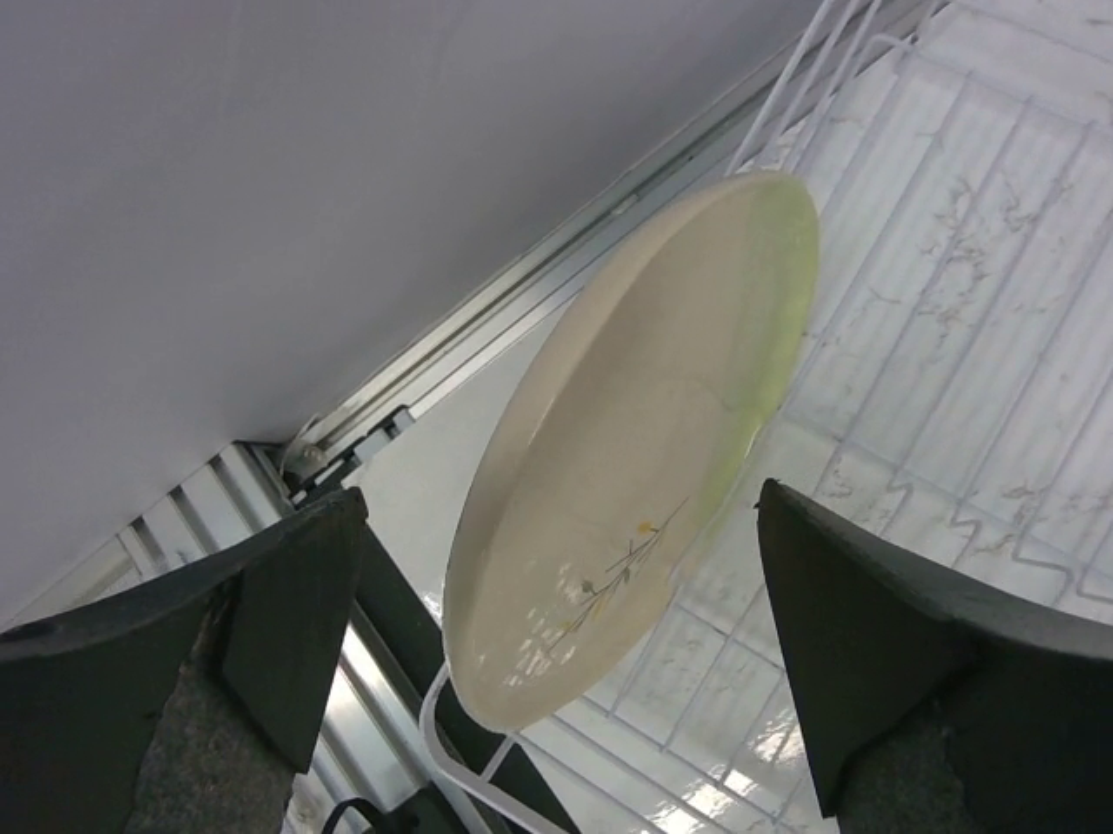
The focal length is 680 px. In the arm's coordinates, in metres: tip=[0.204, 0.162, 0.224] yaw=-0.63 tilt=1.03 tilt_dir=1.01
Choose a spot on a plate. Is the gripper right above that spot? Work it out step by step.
Plate: pixel (632, 421)
Spot straight below the gripper: (583, 508)
Gap right in the picture ≈ 0.015 m
Gap up in the picture ≈ 0.027 m
Picture right, in the arm's axes = (cos(yaw), sin(yaw)) = (cos(-0.63), sin(-0.63)) = (0.808, -0.589)
Picture up, in the arm's axes = (-sin(yaw), cos(yaw)) = (0.589, 0.808)
Move = gap right × picture right + gap up × picture up = 0.015 × (0.808, -0.589) + 0.027 × (0.589, 0.808) = (0.028, 0.013) m
Goal = tip + move = (0.204, 0.162) + (0.028, 0.013) = (0.232, 0.175) m
Length of the move = √(0.028² + 0.013²) = 0.031 m
Lined up (within 0.02 m)? 0.031 ≥ 0.02, so no
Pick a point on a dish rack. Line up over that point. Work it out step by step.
Dish rack: pixel (945, 417)
Spot straight below the gripper: (583, 508)
Gap right in the picture ≈ 0.167 m
Gap up in the picture ≈ 0.046 m
Picture right, in the arm's axes = (cos(yaw), sin(yaw)) = (cos(-0.63), sin(-0.63)) = (0.808, -0.589)
Picture up, in the arm's axes = (-sin(yaw), cos(yaw)) = (0.589, 0.808)
Move = gap right × picture right + gap up × picture up = 0.167 × (0.808, -0.589) + 0.046 × (0.589, 0.808) = (0.162, -0.061) m
Goal = tip + move = (0.204, 0.162) + (0.162, -0.061) = (0.366, 0.101) m
Length of the move = √(0.162² + (-0.061)²) = 0.173 m
Already lined up (within 0.02 m)? 0.173 ≥ 0.02, so no
